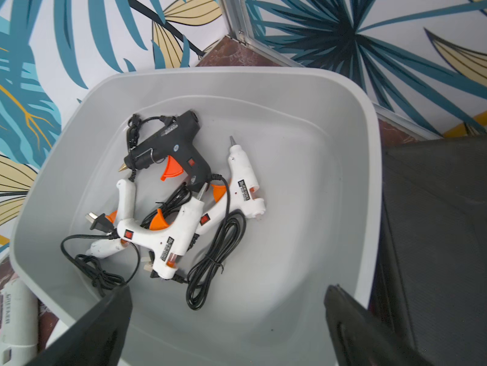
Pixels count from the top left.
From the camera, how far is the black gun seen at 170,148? 33.7 cm.
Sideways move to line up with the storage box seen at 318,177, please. 12.0 cm to the right.
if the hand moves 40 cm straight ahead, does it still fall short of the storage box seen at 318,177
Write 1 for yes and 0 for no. 0
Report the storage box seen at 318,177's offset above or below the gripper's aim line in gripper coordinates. 3.1 cm down.
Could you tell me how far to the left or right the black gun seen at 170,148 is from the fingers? 9.4 cm to the left.
